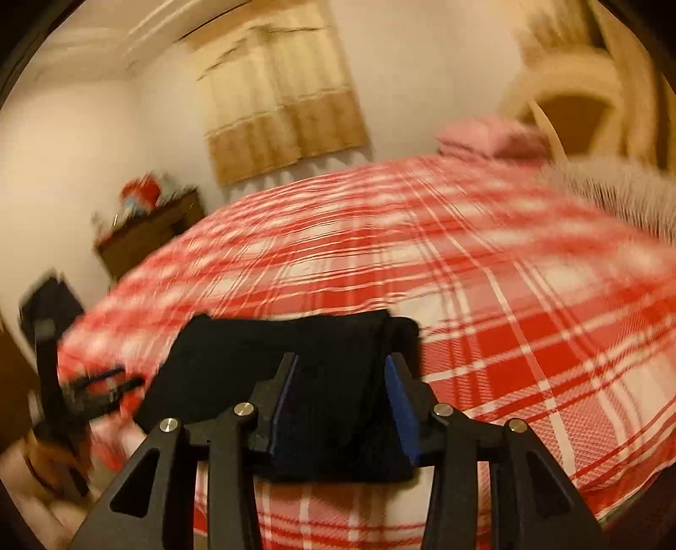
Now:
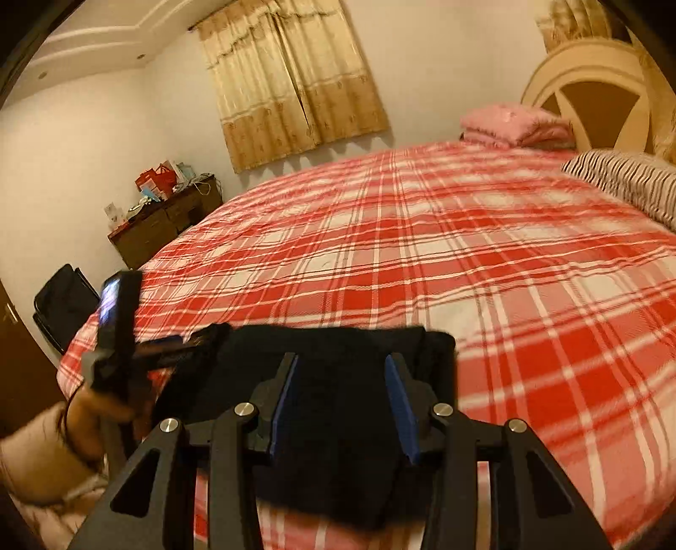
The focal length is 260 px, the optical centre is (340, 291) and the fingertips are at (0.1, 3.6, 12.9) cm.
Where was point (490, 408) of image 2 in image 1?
[453, 381]
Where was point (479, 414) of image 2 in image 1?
[444, 386]
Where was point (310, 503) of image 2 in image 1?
[297, 477]
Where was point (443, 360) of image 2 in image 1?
[407, 340]
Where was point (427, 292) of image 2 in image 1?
[397, 290]
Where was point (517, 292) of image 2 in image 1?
[481, 287]
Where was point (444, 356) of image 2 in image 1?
[408, 338]
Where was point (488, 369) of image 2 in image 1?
[450, 350]
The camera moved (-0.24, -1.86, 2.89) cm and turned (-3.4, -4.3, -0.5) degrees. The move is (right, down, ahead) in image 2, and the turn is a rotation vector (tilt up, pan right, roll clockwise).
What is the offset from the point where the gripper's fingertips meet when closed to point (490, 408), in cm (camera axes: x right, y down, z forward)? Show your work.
In image 1: (453, 381)
Lens distortion: too large to triangulate
Depth ≈ 13.1 cm
Right of the camera ≈ 9.4 cm
Down from the camera ≈ 7.4 cm
From the fingertips = (right, down, depth) - fingertips = (9.4, 7.4, 13.1) - (0.1, 3.6, 12.9) = (9.3, 3.8, 0.2) cm
Between the fingers? no
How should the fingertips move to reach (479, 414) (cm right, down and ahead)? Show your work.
In image 1: (444, 386)
Lens distortion: too large to triangulate
Depth ≈ 13.2 cm
Right of the camera ≈ 8.7 cm
Down from the camera ≈ 7.7 cm
From the fingertips = (right, down, depth) - fingertips = (8.7, 7.7, 13.2) - (0.1, 3.6, 12.9) = (8.6, 4.1, 0.3) cm
Between the fingers? no
